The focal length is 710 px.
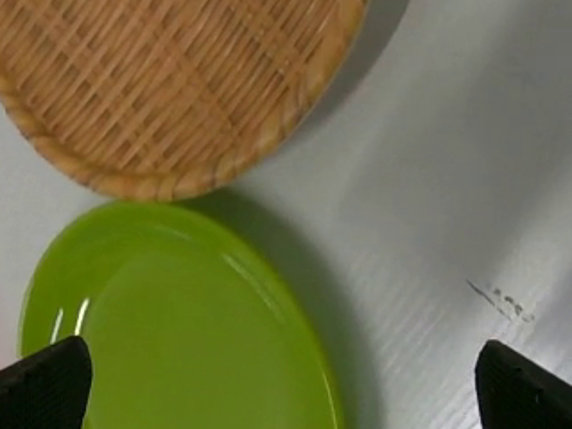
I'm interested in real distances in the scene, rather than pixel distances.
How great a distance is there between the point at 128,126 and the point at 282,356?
0.093 meters

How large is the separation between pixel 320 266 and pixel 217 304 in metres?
0.039

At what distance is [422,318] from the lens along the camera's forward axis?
20.6 centimetres

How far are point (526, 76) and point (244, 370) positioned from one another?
5.02 inches

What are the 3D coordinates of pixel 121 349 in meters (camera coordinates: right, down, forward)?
(-0.063, 0.051, 0.266)

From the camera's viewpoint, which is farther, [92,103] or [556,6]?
[92,103]

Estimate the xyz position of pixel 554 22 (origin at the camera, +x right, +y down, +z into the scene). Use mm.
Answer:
(68, -48, 180)

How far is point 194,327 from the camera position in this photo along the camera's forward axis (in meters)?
0.246

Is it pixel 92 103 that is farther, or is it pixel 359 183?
pixel 92 103

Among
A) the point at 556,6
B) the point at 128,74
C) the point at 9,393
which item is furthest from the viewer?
the point at 128,74

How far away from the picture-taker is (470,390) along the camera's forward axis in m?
0.199

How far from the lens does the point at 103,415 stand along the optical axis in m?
0.275

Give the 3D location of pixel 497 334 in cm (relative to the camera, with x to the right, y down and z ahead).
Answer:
(5.9, 3.4, 19.4)

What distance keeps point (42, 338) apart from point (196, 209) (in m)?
0.089

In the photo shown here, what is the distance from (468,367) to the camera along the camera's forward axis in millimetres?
199

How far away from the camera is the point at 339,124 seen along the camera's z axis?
0.708 ft

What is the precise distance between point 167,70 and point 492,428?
0.156 m

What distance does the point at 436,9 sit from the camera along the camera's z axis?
19.6 cm

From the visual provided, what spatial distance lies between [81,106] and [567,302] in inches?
6.84

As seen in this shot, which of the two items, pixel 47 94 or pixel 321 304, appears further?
pixel 47 94

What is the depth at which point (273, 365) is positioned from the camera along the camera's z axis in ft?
0.746

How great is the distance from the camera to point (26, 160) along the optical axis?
0.297m

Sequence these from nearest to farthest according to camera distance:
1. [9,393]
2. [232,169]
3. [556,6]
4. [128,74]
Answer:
[9,393] < [556,6] < [232,169] < [128,74]
